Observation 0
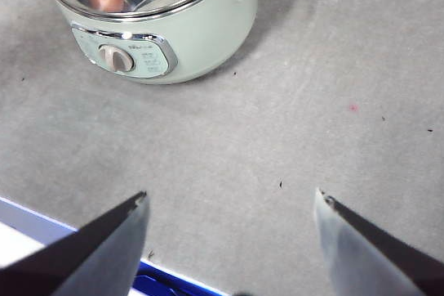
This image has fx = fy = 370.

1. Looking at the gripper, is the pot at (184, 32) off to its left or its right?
Left
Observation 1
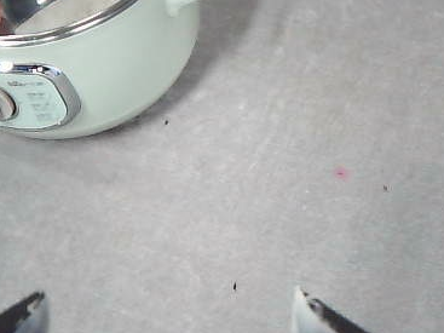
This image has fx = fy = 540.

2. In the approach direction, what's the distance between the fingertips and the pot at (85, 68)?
289 millimeters
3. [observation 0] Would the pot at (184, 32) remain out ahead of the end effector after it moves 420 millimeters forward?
No
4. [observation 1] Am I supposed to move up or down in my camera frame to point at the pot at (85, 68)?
Up
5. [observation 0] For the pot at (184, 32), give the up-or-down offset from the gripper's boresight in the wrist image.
Up: 26 millimeters
